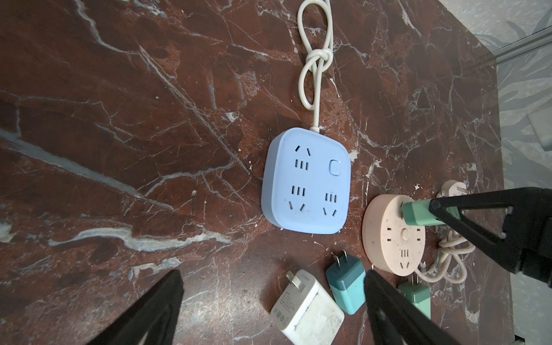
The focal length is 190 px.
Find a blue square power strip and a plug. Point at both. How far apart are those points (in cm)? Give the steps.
Blue square power strip: at (307, 168), depth: about 19.9 cm
Plug: at (307, 315), depth: about 18.5 cm
Offset across the image: about 13.2 cm
Depth offset = 19.9 - 18.5 = 1.4 cm
Total distance = sqrt(offset across the image^2 + depth offset^2) = sqrt(13.2^2 + 1.4^2) = 13.3 cm
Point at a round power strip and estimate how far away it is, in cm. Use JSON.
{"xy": [394, 241], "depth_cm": 25.1}
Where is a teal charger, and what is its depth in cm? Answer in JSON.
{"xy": [346, 273], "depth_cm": 21.8}
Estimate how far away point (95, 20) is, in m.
0.15
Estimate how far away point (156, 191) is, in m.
0.17
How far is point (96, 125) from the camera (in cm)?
15.1
